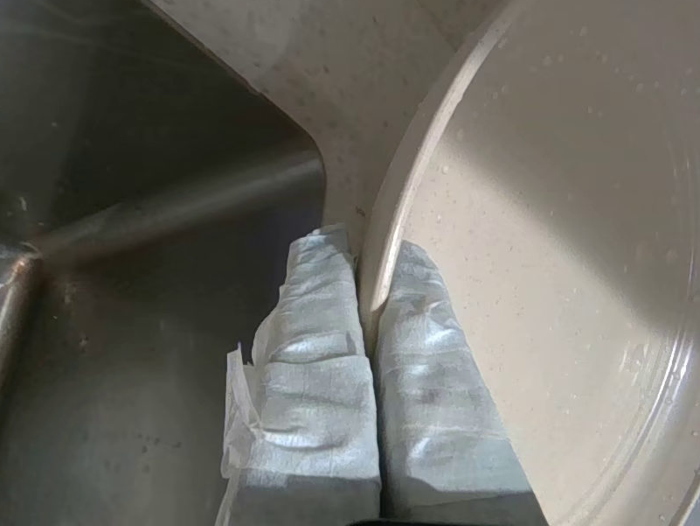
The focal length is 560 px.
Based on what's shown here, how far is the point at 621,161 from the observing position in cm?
18.9

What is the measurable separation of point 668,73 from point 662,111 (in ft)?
0.043

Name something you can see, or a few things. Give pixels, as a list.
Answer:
- speckled off-white stone counter (302, 63)
- wide cream-beige shallow plate (582, 255)

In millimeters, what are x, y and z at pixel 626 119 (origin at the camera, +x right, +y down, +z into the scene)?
(84, -44, 180)

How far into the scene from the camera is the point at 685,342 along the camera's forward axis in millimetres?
232

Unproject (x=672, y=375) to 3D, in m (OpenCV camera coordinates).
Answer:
(0.126, 0.044, 0.231)

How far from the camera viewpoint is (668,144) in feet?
0.640

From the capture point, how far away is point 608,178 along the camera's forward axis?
0.622 ft

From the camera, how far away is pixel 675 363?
231mm

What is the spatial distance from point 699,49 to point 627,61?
26 millimetres

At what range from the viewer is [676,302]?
0.228 metres

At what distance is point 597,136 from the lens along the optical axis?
17.7 cm

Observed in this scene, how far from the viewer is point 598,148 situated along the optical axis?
18.1cm

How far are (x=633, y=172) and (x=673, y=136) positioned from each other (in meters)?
0.017
